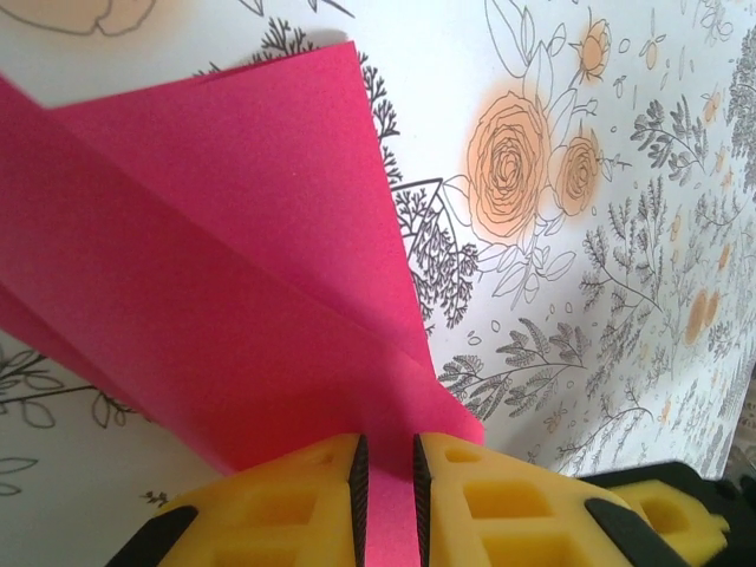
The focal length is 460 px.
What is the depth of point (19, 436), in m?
0.064
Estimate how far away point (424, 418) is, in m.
0.107
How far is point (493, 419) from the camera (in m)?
0.152
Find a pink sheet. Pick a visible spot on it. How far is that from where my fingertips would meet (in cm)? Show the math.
Where the fingertips would meet: pixel (390, 452), depth ≈ 9.4 cm
Pink sheet: pixel (201, 245), depth ≈ 7.2 cm
Ahead = object depth - fingertip depth = 7.2 - 9.4 = -2.2 cm
Right of the fingertips ≈ -3.0 cm
Down from the fingertips ≈ -4.0 cm
Distance = sqrt(ahead^2 + right^2 + down^2) = sqrt((-2.2)^2 + (-3.0)^2 + (-4.0)^2) = 5.5 cm
